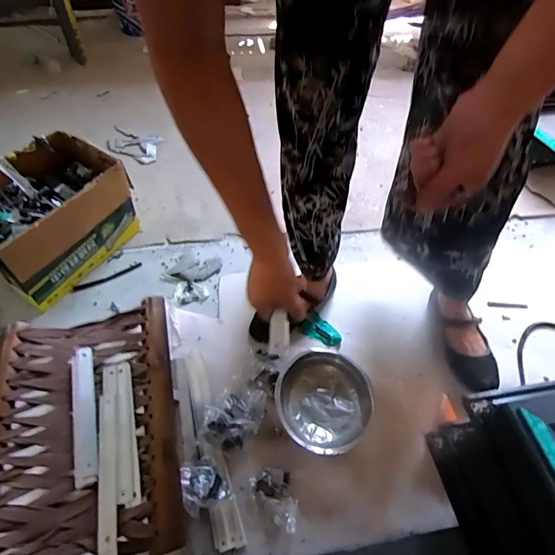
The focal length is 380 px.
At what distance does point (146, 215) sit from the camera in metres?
1.08

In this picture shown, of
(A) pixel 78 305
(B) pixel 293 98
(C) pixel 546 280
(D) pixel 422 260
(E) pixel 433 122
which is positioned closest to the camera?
(B) pixel 293 98

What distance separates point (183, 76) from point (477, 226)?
1.815 feet

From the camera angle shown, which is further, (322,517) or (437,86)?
(322,517)

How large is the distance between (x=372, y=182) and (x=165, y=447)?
0.97 m

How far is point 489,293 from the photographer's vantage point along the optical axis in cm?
98.1

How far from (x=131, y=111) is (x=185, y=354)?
109.5cm

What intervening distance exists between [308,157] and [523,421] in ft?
1.52

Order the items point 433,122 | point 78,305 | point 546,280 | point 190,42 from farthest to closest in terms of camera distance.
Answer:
point 546,280 → point 78,305 → point 433,122 → point 190,42

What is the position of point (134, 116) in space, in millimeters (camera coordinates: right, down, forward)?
(-580, -662, 1422)

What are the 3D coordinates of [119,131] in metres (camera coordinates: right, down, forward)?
(-0.592, -0.554, 1.321)

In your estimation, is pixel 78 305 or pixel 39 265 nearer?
pixel 39 265

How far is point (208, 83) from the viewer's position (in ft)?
1.11

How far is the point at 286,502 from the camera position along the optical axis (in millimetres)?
699

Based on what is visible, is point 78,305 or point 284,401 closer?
point 284,401

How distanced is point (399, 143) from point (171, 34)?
48.35 inches

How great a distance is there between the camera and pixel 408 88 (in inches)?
53.19

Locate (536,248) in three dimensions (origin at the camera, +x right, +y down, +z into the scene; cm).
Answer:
(72.7, -9.5, 108.1)

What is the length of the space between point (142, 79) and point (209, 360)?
155.9 cm

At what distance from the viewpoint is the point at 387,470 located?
74.1 cm

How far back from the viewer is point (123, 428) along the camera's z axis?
1.658 feet

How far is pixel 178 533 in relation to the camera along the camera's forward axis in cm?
45.7

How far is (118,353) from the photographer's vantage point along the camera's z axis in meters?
0.56
